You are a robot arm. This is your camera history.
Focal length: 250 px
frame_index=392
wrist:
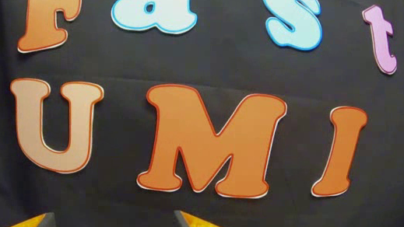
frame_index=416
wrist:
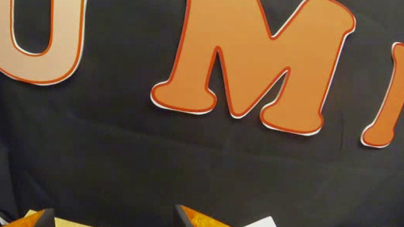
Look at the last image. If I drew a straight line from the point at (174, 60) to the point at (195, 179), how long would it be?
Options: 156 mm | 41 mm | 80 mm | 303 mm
303 mm

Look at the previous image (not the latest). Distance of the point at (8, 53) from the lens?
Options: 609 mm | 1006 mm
609 mm

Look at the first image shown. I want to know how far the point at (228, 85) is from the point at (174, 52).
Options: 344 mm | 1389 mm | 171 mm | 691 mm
171 mm

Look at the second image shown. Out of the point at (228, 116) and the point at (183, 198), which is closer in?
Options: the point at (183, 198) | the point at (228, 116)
the point at (228, 116)

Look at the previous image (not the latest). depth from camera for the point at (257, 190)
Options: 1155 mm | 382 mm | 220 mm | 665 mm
665 mm

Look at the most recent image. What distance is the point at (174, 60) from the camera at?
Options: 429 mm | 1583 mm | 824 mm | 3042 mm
429 mm

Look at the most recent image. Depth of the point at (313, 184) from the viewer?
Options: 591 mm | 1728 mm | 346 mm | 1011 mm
591 mm

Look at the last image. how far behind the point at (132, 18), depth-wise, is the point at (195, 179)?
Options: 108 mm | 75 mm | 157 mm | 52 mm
157 mm

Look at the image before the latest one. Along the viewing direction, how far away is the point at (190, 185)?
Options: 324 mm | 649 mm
649 mm

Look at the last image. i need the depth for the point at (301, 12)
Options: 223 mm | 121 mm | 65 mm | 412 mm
412 mm

